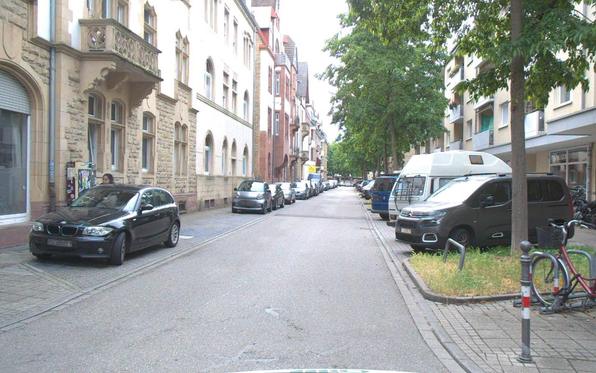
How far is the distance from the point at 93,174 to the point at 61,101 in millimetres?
1952

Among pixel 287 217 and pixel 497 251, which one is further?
pixel 287 217

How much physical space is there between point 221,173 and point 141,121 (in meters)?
11.5

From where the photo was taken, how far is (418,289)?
7764 mm

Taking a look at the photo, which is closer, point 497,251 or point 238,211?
point 497,251

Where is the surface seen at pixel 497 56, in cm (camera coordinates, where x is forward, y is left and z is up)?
(834, -323, 202)

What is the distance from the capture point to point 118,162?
15689 mm

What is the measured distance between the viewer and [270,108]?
45428 millimetres

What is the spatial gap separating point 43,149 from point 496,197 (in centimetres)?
1052

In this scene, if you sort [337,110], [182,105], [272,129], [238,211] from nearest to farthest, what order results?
[182,105], [238,211], [337,110], [272,129]

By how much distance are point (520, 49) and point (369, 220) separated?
49.4 feet

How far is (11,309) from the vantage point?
6.43 m

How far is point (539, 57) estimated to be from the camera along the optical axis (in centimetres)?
954

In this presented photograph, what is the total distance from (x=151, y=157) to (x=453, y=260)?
13342 millimetres

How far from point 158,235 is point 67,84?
457cm

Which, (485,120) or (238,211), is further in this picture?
(485,120)

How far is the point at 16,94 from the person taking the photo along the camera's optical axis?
37.2ft

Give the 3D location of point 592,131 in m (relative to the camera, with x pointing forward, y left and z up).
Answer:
(14.93, -8.63, 1.46)

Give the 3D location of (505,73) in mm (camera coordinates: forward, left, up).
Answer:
(9972, -4038, 2087)

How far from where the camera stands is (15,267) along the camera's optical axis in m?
8.79

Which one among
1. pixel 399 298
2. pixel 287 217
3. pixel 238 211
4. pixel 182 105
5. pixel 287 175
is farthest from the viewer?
pixel 287 175

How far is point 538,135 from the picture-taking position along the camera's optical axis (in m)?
20.2

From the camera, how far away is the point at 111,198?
454 inches
